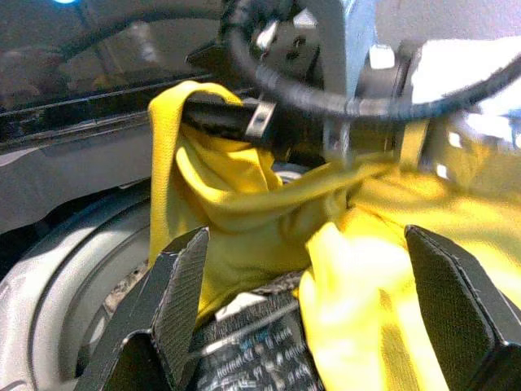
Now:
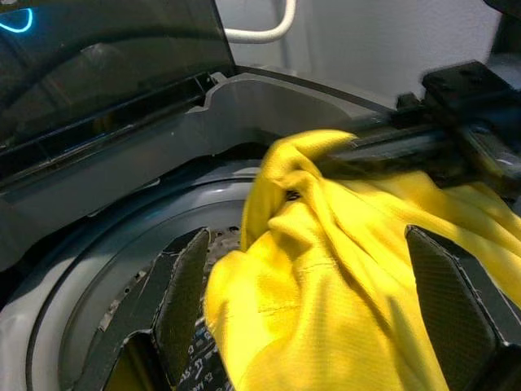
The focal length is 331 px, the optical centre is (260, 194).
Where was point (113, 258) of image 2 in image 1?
[130, 237]
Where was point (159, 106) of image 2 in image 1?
hidden
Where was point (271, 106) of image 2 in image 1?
hidden
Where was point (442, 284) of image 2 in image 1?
on the gripper
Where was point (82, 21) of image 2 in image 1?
out of view
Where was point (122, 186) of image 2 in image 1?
hidden
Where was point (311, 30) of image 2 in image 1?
hidden
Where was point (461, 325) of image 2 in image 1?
on the gripper
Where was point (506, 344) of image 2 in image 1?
on the gripper
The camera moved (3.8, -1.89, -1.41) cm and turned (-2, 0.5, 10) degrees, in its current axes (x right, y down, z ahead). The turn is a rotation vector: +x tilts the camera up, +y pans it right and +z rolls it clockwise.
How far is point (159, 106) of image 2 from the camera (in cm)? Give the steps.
Same point in image 1: hidden, so can't triangulate
Depth by eye ≈ 40.2 cm
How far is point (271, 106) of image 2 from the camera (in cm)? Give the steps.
Same point in image 1: hidden, so can't triangulate
Depth by eye ≈ 40.3 cm
